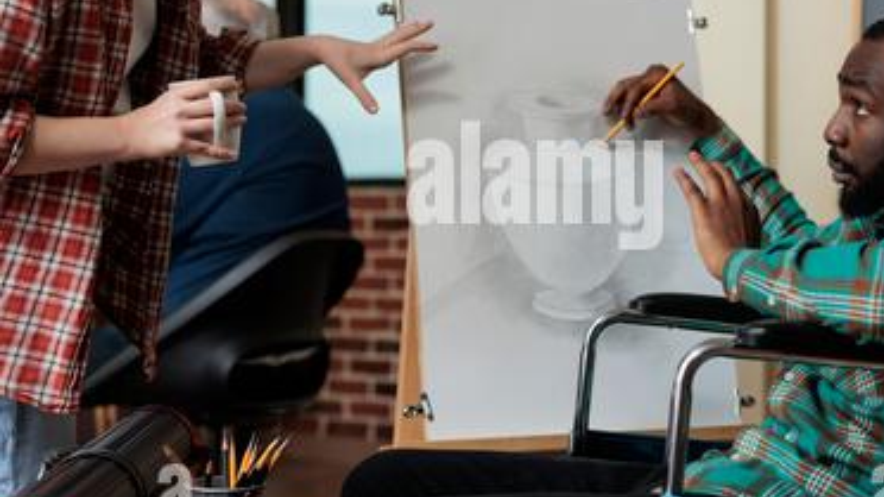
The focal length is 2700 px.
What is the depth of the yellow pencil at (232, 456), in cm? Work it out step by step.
Edge pixels: (231, 431), (232, 488)
Actual size across the line of sight ~ 6.9 cm
Size in the image = sqrt((232 - 231)**2 + (488 - 431)**2) = 57 px
Distance = focal length * actual size / size in the image = 2700 * 6.9 / 57 = 326.8 cm
